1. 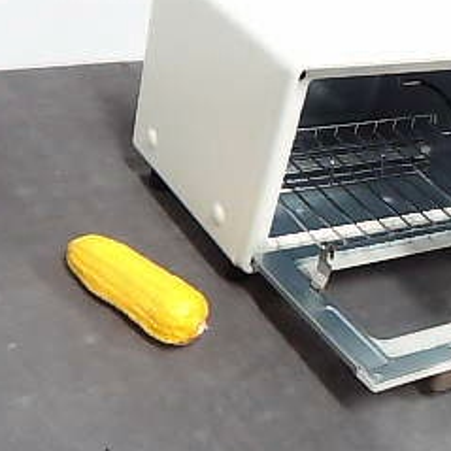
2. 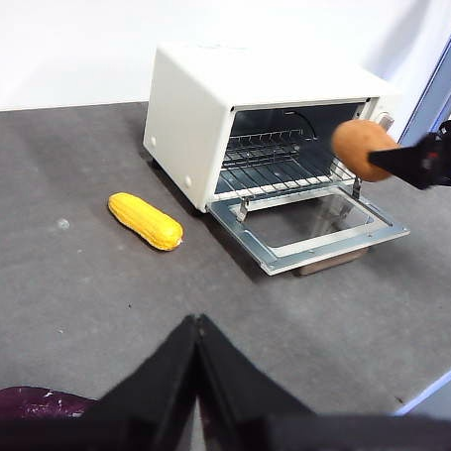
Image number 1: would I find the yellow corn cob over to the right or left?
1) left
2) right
1)
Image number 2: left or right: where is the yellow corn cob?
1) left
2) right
1)
